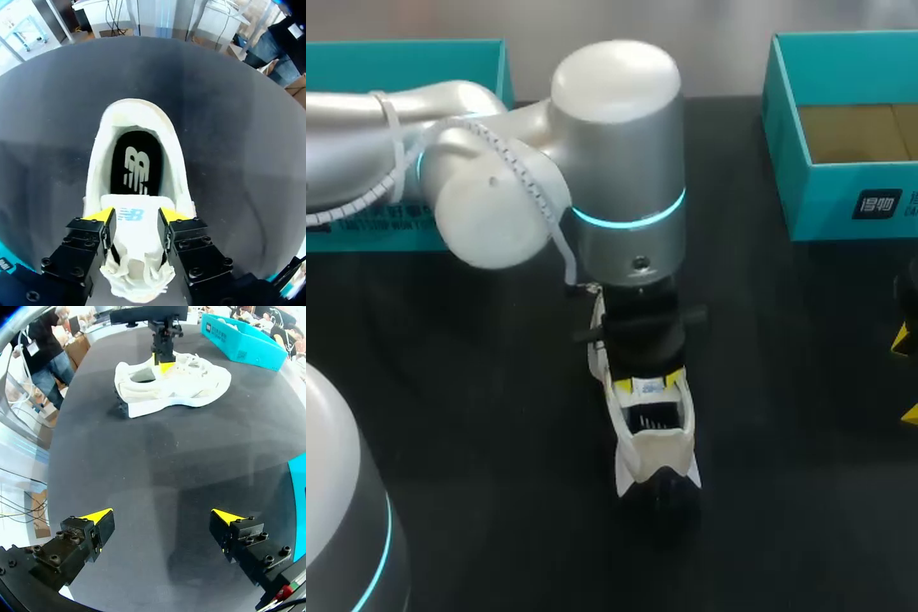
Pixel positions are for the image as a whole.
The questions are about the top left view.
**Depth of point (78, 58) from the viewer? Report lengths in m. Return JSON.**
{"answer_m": 0.224}

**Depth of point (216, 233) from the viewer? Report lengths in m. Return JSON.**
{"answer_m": 0.186}

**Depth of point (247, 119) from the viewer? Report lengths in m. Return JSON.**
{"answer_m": 0.219}

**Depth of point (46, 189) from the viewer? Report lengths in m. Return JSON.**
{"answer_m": 0.182}

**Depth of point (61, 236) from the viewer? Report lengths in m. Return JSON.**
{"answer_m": 0.171}

